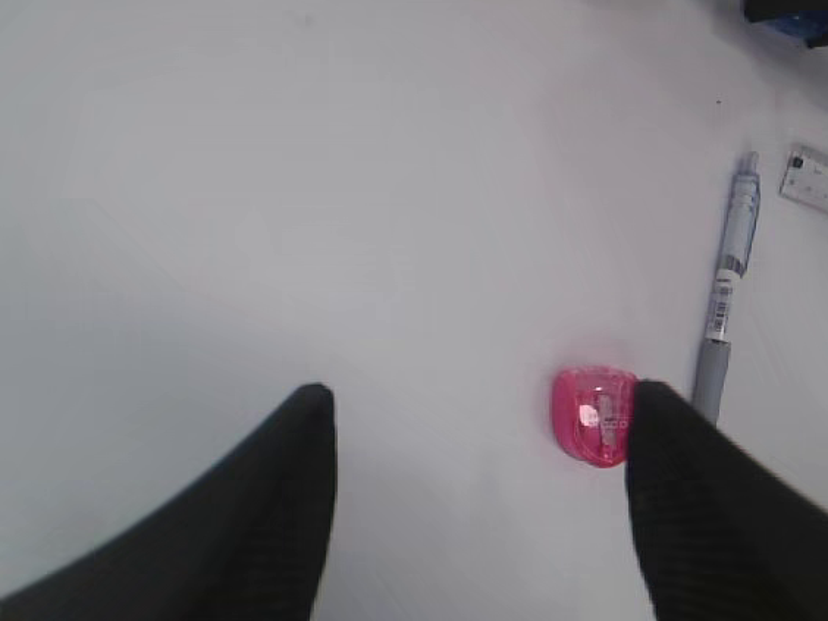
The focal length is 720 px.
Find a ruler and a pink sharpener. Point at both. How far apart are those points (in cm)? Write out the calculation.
Ruler: pixel (819, 181), depth ≈ 37.0 cm
Pink sharpener: pixel (592, 397), depth ≈ 30.4 cm
Difference across the image ≈ 15.9 cm
Depth difference = 37.0 - 30.4 = 6.6 cm
Distance = sqrt(difference across the image^2 + depth difference^2) = sqrt(15.9^2 + 6.6^2) = 17.2 cm
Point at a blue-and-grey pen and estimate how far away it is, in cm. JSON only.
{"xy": [745, 191], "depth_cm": 34.7}
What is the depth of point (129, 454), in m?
0.259
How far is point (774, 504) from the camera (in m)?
0.082
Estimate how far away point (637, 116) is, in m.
0.342
